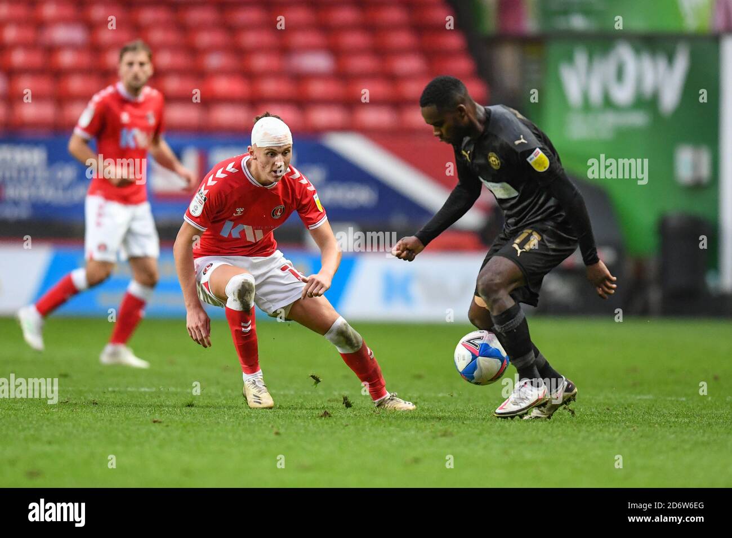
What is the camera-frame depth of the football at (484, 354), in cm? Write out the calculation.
Edges: (453, 358), (508, 358)
Physical size across the view ≈ 30.5 cm
Apparent size = 508 - 453 = 55 px
Focal length ≈ 1040 px
Depth = focal length · physical size / apparent size = 1040 · 30.5 / 55 = 576.7 cm
